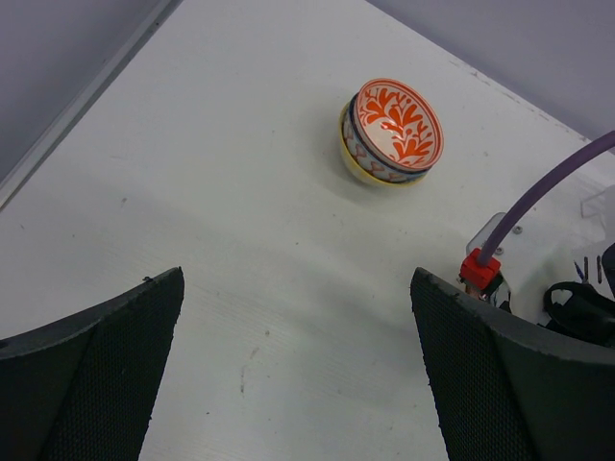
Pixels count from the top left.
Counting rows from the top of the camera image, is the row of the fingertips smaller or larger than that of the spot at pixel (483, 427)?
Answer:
The row number is smaller for the fingertips.
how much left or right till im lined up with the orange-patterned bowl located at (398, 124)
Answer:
4 inches right, approximately.
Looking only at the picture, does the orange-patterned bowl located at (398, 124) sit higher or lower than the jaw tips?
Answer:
The orange-patterned bowl located at (398, 124) is higher in the picture.
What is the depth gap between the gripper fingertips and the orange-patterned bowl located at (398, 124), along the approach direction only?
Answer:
13 inches ahead.
